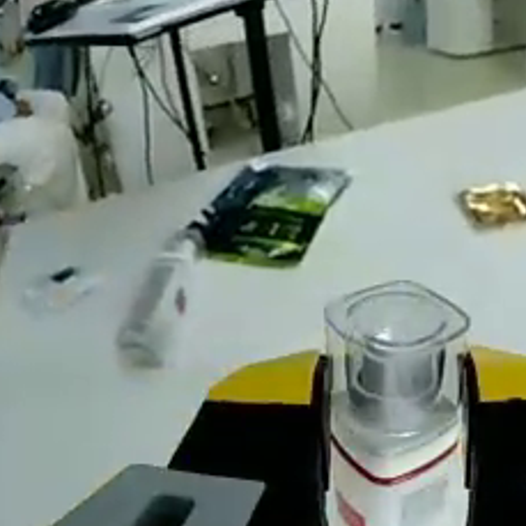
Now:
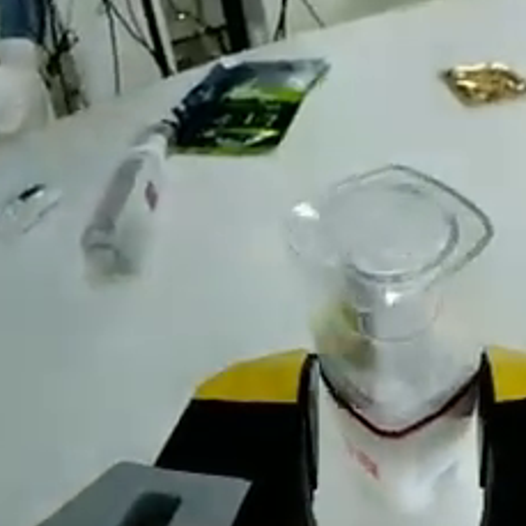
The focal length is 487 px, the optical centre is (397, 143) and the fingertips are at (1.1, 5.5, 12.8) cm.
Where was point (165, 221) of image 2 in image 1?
[193, 323]
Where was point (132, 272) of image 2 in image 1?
[159, 364]
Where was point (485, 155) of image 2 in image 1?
[489, 280]
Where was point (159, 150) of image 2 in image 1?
[189, 257]
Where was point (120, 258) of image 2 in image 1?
[149, 354]
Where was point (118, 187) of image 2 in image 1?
[150, 290]
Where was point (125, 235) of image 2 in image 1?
[155, 335]
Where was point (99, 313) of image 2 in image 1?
[128, 396]
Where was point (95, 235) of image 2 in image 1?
[128, 334]
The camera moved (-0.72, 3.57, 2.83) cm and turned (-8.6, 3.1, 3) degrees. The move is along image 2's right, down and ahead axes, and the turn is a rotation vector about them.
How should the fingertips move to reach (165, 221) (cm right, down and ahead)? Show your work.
Same point in image 1: (193, 323)
Lens distortion: too large to triangulate
Estimated depth ≈ 26.7 cm
Right of the camera ≈ -13.9 cm
Down from the camera ≈ 4.6 cm
From the fingertips = (right, down, depth) − fingertips = (-13.9, 4.6, 26.7) − (1.1, 5.5, 12.8) = (-15.0, -0.9, 13.9) cm
Between the fingers? no
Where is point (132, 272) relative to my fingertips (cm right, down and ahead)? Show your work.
Same point in image 1: (159, 364)
Lens distortion: too large to triangulate
Estimated depth ≈ 23.0 cm
Right of the camera ≈ -14.4 cm
Down from the camera ≈ 7.0 cm
From the fingertips = (right, down, depth) − fingertips = (-14.4, 7.0, 23.0) − (1.1, 5.5, 12.8) = (-15.5, 1.5, 10.2) cm
Between the fingers? no
